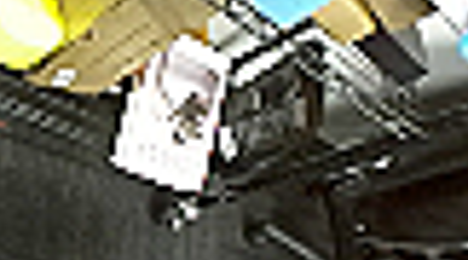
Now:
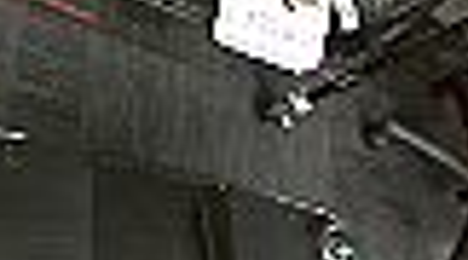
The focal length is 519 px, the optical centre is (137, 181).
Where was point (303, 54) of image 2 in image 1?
[187, 180]
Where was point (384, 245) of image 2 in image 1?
out of view
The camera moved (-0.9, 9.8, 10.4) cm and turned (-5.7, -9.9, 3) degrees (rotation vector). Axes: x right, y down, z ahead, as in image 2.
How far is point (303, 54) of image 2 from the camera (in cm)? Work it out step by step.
Same point in image 1: (187, 180)
Lens distortion: small
With the camera's turn undone = (187, 180) rotated by (5.7, 9.9, -3) degrees = (279, 122)
Parallax in y = 122 - 54 = 68 px
Pixels from centre = 122 - 181 = -59 px
Depth = (focal length * move down - pixels from centre * move ahead) / parallax = (519 * 9.8 - (-59) * 10.4) / 68 = (5086.2 - (-613.6)) / 68 = 5699.8 / 68 = 83.8 cm
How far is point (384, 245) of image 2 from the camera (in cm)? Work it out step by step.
Same point in image 1: out of view, so can't triangulate
Estimated depth ~ 123.5 cm
